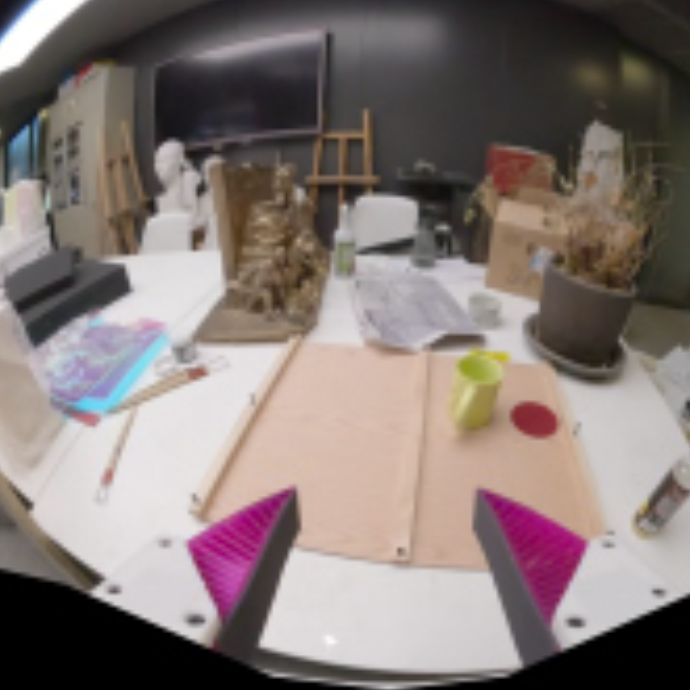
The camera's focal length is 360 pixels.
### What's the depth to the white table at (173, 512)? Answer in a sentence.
The depth is 17.3 inches.

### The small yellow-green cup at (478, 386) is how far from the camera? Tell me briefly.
About 20.2 inches from the camera.

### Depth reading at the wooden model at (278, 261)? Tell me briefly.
Approximately 31.7 inches.

